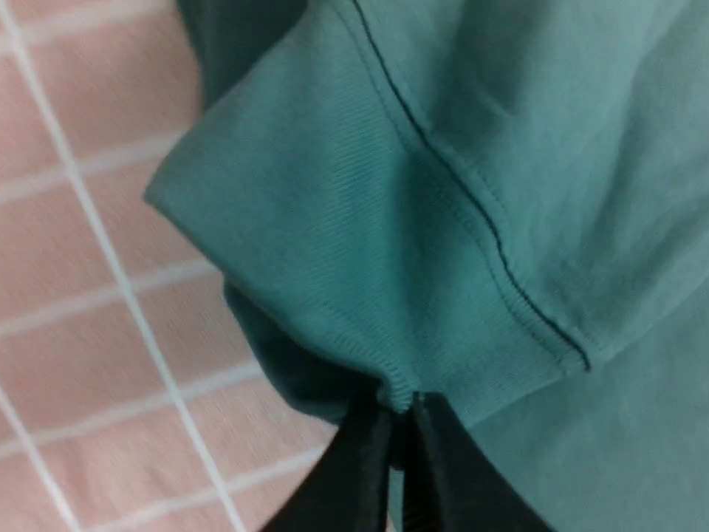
Tell me how far into the scene point [355, 434] sits, measured from the camera. Use mm.
approximately 97mm
Tell me how far into the scene point [661, 198] sits, measured from the camera. Use mm.
approximately 192mm
Tell me how far into the scene point [283, 442] sits, measured from the camera. Use mm.
approximately 223mm
Tell me how far into the scene point [562, 474] sits, measured from the camera. Use mm.
approximately 223mm
Tell me how far into the scene point [145, 215] sits, measured from the camera. Use mm.
approximately 203mm
Tell me how far into the scene point [15, 296] sits, measured from the camera. Use mm.
approximately 204mm
